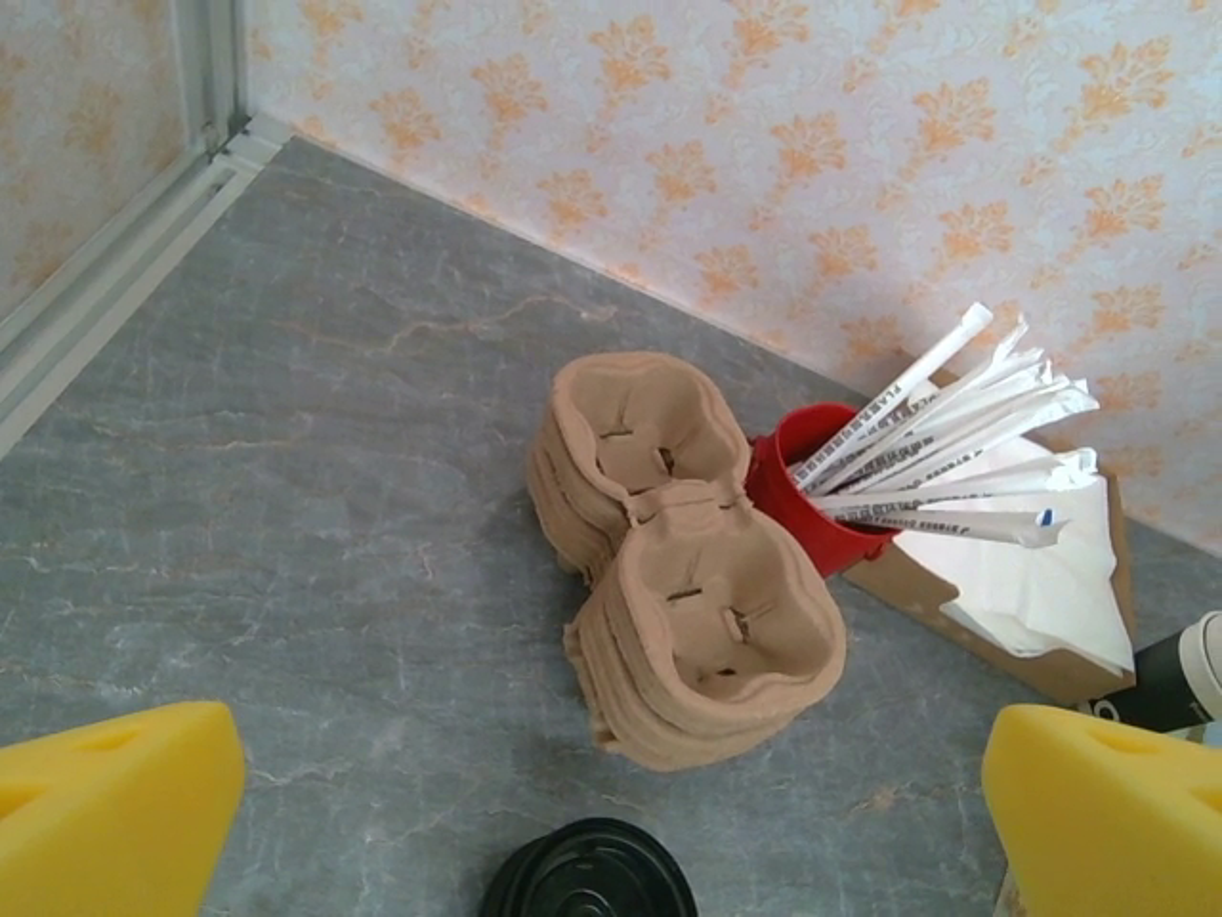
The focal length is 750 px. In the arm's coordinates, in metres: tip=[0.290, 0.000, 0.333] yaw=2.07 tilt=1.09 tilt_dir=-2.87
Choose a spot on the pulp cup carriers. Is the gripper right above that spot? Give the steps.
Pulp cup carriers: at (669, 574)
Spot straight below the gripper: (345, 900)
Gap right in the image ≈ 0.127 m
Gap up in the image ≈ 0.146 m
Image right, in the arm's axes = (cos(yaw), sin(yaw)) = (cos(2.07), sin(2.07)) = (-0.479, 0.878)
Image up, in the arm's axes = (-sin(yaw), cos(yaw)) = (-0.878, -0.479)
Move = gap right × image right + gap up × image up = 0.127 × (-0.479, 0.878) + 0.146 × (-0.878, -0.479) = (-0.189, 0.042) m
Target = tip + move = (0.290, 0.000) + (-0.189, 0.042) = (0.101, 0.042) m
Distance to move = √((-0.189)² + 0.042²) = 0.194 m
Lined up (within 0.02 m)? 0.194 ≥ 0.02, so no
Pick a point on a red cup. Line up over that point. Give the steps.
Red cup: at (802, 501)
Spot straight below the gripper: (345, 900)
Gap right in the image ≈ 0.201 m
Gap up in the image ≈ 0.192 m
Image right, in the arm's axes = (cos(yaw), sin(yaw)) = (cos(2.07), sin(2.07)) = (-0.479, 0.878)
Image up, in the arm's axes = (-sin(yaw), cos(yaw)) = (-0.878, -0.479)
Move = gap right × image right + gap up × image up = 0.201 × (-0.479, 0.878) + 0.192 × (-0.878, -0.479) = (-0.265, 0.085) m
Target = tip + move = (0.290, 0.000) + (-0.265, 0.085) = (0.025, 0.085) m
Distance to move = √((-0.265)² + 0.085²) = 0.278 m
Lined up before moving (within 0.02 m)? 0.278 ≥ 0.02, so no
